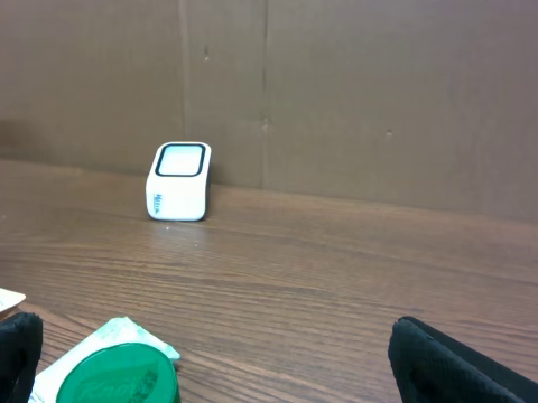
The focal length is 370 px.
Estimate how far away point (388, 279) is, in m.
0.411
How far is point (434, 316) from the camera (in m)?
0.355
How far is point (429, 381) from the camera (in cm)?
7.8
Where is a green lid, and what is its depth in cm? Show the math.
Location: (124, 374)
Edges: (71, 372), (174, 372)
Span in the image = 174 - 71 = 103 px
Physical span ~ 6.0 cm
Depth = focal length * physical span / span in the image = 370 * 6.0 / 103 = 21.6 cm
